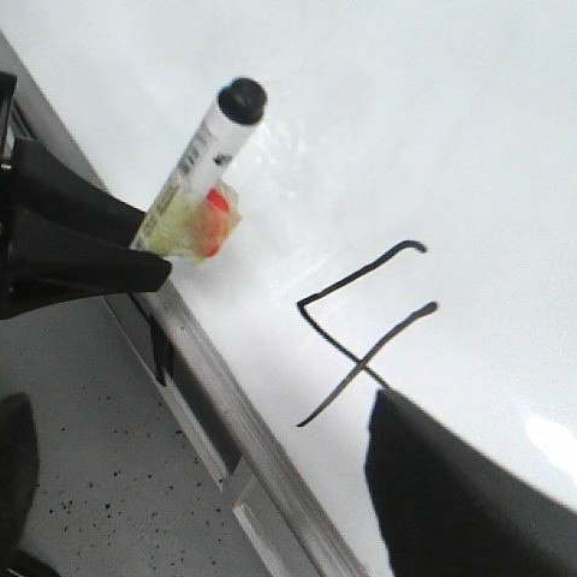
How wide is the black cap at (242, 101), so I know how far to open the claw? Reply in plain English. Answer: The real-world width of the black cap at (242, 101) is close to 1.4 cm.
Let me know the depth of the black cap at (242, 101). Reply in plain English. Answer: The depth of the black cap at (242, 101) is 17.4 cm.
